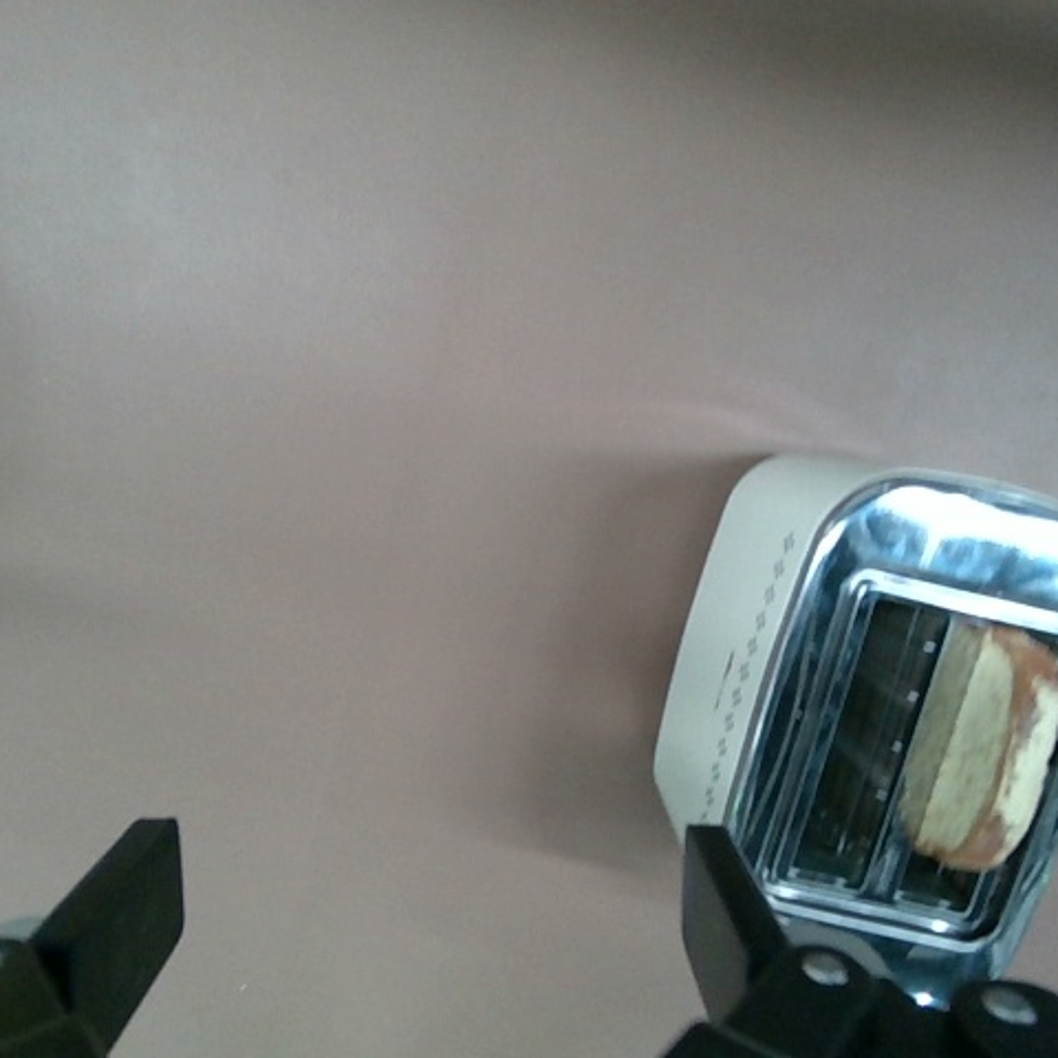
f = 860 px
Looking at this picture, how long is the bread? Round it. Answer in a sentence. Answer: My estimate is 4 inches.
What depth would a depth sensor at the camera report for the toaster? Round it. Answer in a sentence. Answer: I'd estimate 16 inches.
